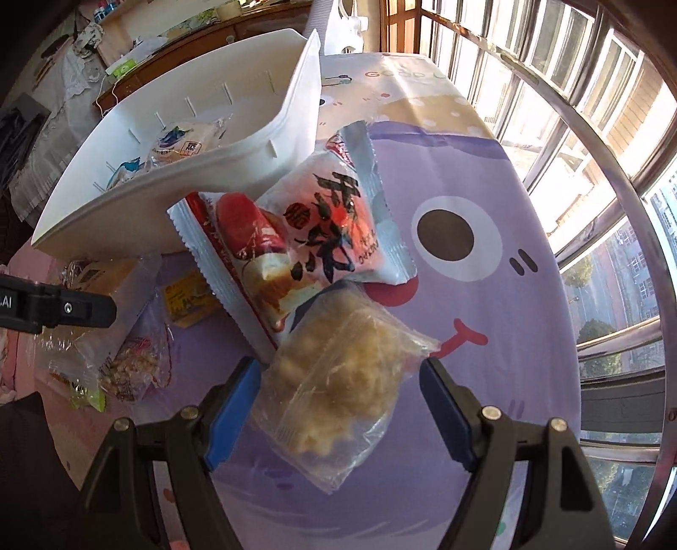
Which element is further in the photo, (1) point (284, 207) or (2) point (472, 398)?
(1) point (284, 207)

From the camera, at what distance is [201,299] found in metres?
0.152

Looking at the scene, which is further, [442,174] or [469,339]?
[442,174]

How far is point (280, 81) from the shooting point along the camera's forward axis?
22.2cm

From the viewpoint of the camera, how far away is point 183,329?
150mm

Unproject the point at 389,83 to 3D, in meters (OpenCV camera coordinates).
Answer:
(0.060, -0.249, 0.231)

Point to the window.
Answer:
(593, 177)

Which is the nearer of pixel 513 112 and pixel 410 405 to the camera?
pixel 410 405

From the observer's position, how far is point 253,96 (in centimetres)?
23.6

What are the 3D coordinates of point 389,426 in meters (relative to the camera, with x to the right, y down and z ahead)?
(0.026, 0.071, 0.121)

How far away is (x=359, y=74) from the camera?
0.247 metres

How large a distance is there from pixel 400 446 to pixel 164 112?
17.28 inches

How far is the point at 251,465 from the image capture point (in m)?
0.119

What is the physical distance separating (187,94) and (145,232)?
9.73 inches

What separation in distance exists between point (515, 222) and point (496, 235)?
0.024 m

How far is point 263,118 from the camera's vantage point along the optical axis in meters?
0.221

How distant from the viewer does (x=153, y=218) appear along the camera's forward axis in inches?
4.27

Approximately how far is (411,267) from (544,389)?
0.117 meters
